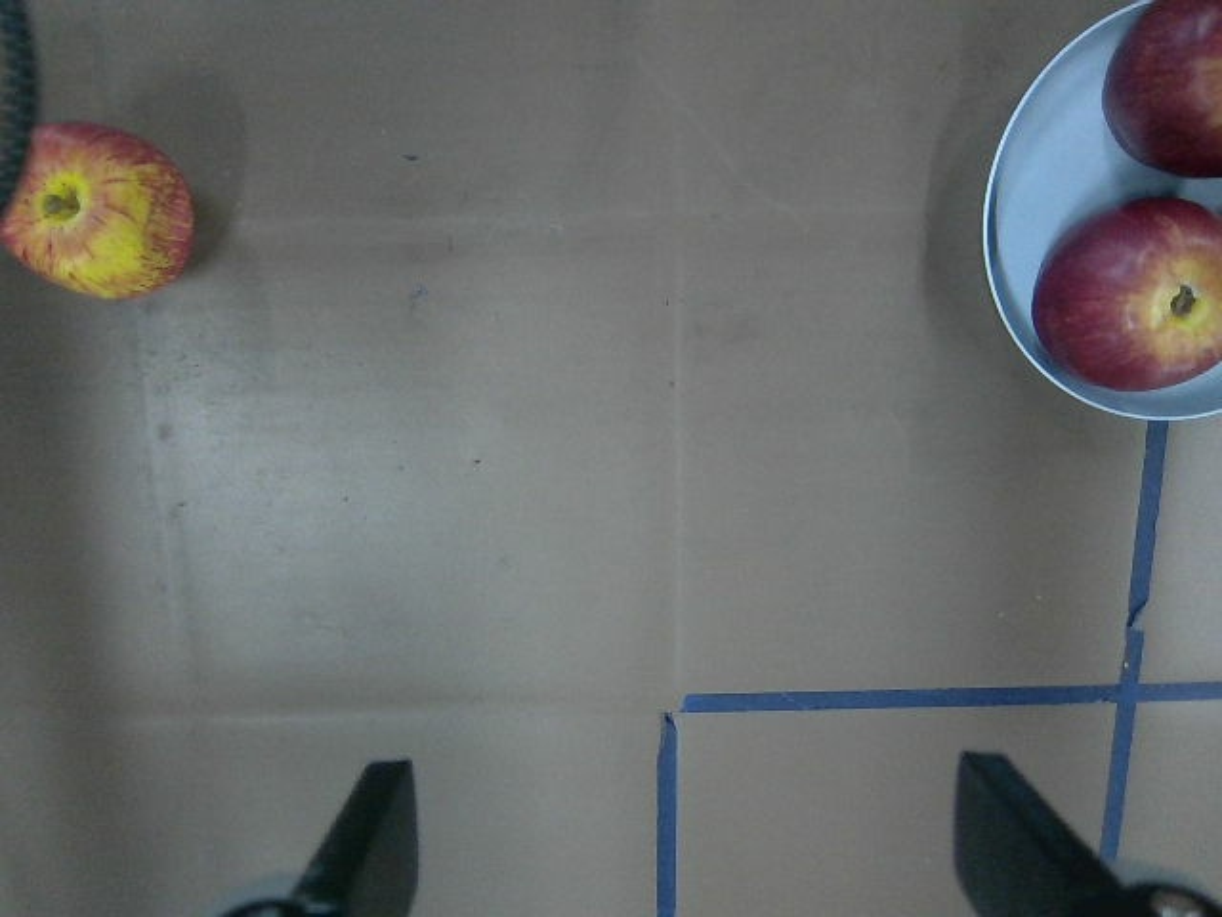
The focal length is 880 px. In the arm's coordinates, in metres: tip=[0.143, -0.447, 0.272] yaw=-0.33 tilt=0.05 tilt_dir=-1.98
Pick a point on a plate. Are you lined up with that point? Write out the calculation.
Plate: pixel (1062, 170)
Spot straight below the gripper: (643, 500)
Error right in the image: about 0.189 m
Error up in the image: about 0.149 m
Image right, in the arm's axes = (cos(yaw), sin(yaw)) = (cos(-0.33), sin(-0.33)) = (0.946, -0.324)
Image up, in the arm's axes = (-sin(yaw), cos(yaw)) = (0.324, 0.946)
Move = error right * image right + error up * image up = 0.189 * (0.946, -0.324) + 0.149 * (0.324, 0.946) = (0.227, 0.080) m
Target = tip + move = (0.143, -0.447) + (0.227, 0.080) = (0.370, -0.367) m
Distance to move = sqrt(0.227^2 + 0.080^2) = 0.241 m
Lined up (within 0.02 m)? 0.241 >= 0.02, so no
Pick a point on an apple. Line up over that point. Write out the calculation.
Apple: pixel (100, 220)
Spot straight below the gripper: (643, 500)
Error right in the image: about -0.211 m
Error up in the image: about 0.129 m
Image right, in the arm's axes = (cos(yaw), sin(yaw)) = (cos(-0.33), sin(-0.33)) = (0.946, -0.324)
Image up, in the arm's axes = (-sin(yaw), cos(yaw)) = (0.324, 0.946)
Move = error right * image right + error up * image up = -0.211 * (0.946, -0.324) + 0.129 * (0.324, 0.946) = (-0.158, 0.190) m
Target = tip + move = (0.143, -0.447) + (-0.158, 0.190) = (-0.015, -0.257) m
Distance to move = sqrt((-0.158)^2 + 0.190^2) = 0.247 m
Lined up to begin with (within 0.02 m)? 0.247 >= 0.02, so no
